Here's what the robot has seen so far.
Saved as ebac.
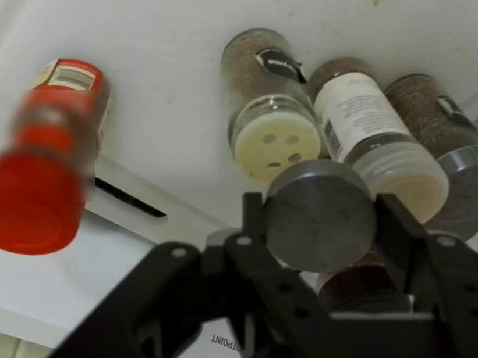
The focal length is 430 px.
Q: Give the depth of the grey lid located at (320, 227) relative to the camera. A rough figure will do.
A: The depth is 16 cm.
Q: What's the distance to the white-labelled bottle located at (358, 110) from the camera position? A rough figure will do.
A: The white-labelled bottle located at (358, 110) sits about 22 cm away.
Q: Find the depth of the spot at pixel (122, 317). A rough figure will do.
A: Around 9 cm.
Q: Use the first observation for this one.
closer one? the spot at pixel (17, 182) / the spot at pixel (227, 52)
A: Pretty sure it's the spot at pixel (17, 182).
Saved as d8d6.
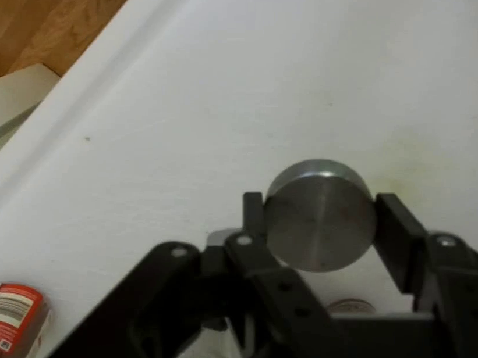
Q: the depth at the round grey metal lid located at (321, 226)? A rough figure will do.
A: Somewhere near 16 cm.
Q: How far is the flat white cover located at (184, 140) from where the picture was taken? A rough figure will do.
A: Depth: 23 cm.
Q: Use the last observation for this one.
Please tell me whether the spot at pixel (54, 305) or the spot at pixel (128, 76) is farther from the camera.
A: The spot at pixel (54, 305), it's more distant.
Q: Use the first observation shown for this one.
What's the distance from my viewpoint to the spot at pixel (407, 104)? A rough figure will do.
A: Depth: 25 cm.
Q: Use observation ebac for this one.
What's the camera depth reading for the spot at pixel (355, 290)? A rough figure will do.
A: That's 23 cm.
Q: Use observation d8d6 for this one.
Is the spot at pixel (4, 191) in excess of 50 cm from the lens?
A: nope
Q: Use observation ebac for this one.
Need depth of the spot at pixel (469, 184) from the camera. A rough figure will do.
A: Around 21 cm.
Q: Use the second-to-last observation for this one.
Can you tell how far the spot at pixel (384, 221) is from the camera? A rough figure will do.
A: I'd say 16 cm.
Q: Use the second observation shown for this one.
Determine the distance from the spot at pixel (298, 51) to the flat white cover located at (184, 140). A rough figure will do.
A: I get 7 cm.
